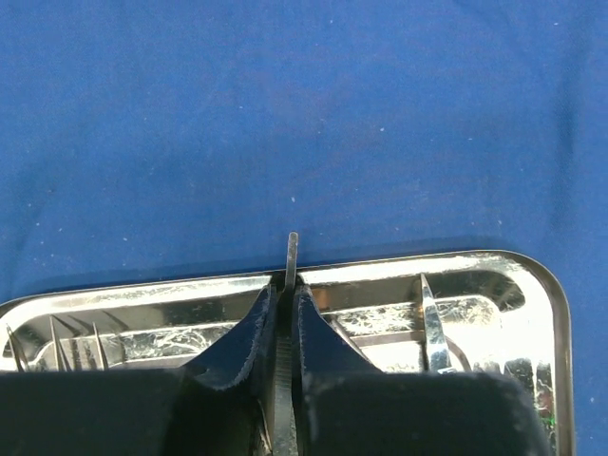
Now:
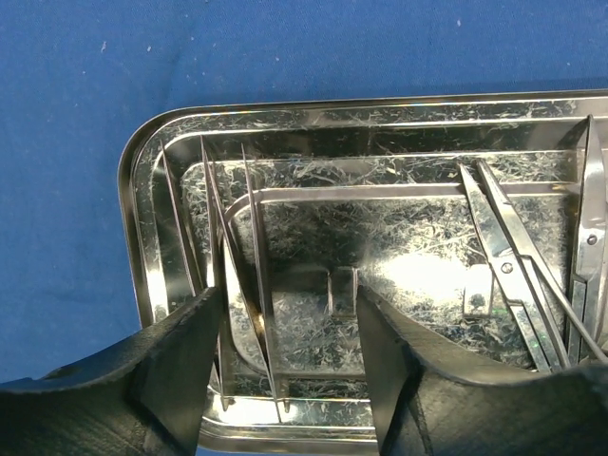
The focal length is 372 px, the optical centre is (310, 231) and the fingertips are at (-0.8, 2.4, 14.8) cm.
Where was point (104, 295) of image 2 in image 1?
out of view
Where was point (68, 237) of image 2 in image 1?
out of view
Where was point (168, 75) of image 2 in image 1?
[13, 259]
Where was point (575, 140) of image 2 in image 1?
[416, 293]
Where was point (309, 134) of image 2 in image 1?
[163, 307]
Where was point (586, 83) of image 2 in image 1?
[415, 244]
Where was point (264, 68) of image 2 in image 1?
[113, 248]
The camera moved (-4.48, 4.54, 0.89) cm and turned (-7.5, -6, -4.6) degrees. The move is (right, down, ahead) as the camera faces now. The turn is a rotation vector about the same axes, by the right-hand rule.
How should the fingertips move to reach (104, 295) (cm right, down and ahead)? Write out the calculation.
In image 1: out of view, so can't triangulate
Depth by eye ≈ 17.8 cm
Right of the camera = (x − centre x) × depth / focal length = (104 − 310) × 17.8 / 372 = -9.9 cm
Down from the camera = (y − centre y) × depth / focal length = (295 − 231) × 17.8 / 372 = 3.1 cm
From the fingertips = (right, down, depth) − fingertips = (-9.9, 3.1, 17.8) − (-0.8, 2.4, 14.8) = (-9.1, 0.7, 3.0) cm
Would the fingertips close on that exact spot? no
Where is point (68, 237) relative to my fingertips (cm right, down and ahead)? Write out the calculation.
In image 1: out of view, so can't triangulate
Depth by eye ≈ 17.1 cm
Right of the camera ≈ -11.3 cm
Down from the camera ≈ 0.3 cm
From the fingertips = (right, down, depth) − fingertips = (-11.3, 0.3, 17.1) − (-0.8, 2.4, 14.8) = (-10.5, -2.1, 2.3) cm
Would the fingertips close on that exact spot? no
